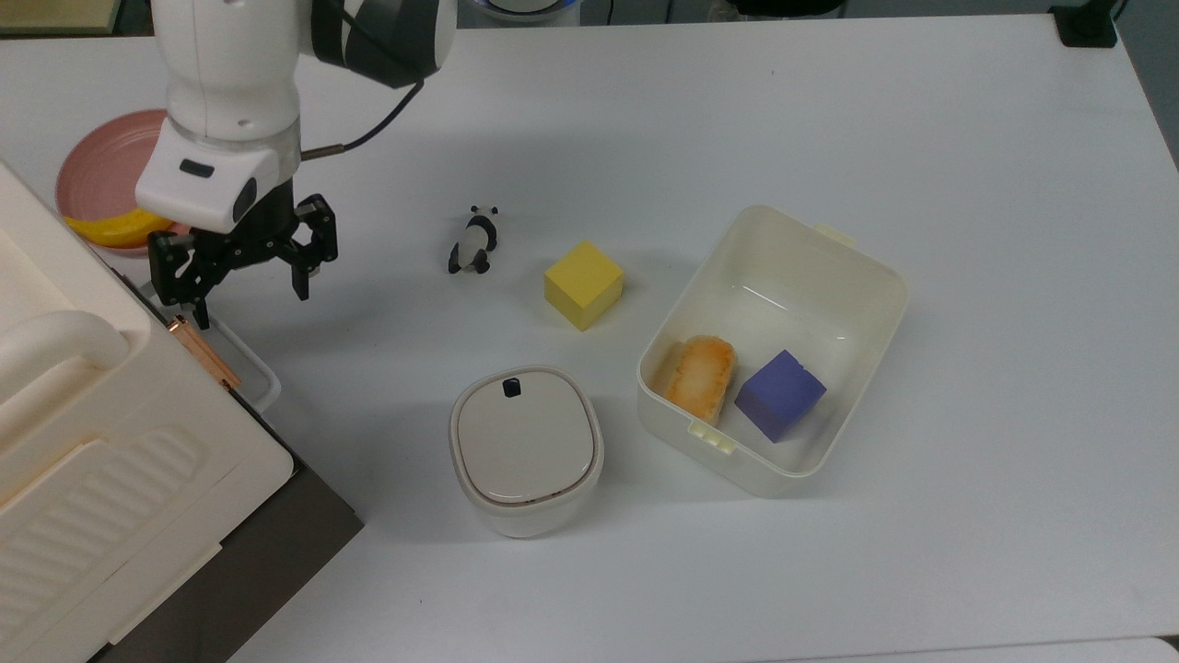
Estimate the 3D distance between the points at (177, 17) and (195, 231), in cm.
20.0
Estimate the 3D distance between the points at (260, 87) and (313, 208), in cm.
17.3
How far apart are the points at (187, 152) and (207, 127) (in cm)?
2.5
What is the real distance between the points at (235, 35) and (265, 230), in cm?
17.4
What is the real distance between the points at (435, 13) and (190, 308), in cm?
32.5
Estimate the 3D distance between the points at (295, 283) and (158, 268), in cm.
13.3
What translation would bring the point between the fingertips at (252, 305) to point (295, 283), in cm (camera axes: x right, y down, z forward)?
3.1, -2.1, 1.8
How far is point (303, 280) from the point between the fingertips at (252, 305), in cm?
5.1
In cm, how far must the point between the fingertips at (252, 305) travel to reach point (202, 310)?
5.2
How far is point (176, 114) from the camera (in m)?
0.544
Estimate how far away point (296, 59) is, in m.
0.546
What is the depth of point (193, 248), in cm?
64.2
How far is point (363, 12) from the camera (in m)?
0.558
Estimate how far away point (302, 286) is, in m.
0.743
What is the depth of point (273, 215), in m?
0.624
